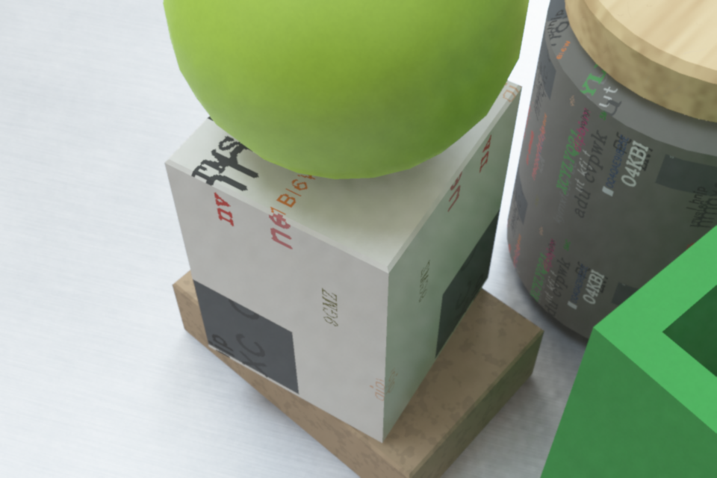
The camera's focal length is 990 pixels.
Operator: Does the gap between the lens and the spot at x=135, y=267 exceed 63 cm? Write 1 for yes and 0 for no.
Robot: 0
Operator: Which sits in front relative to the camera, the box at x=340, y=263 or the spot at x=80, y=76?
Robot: The box at x=340, y=263
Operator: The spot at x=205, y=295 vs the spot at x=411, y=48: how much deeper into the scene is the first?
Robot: Approximately 8.6 cm
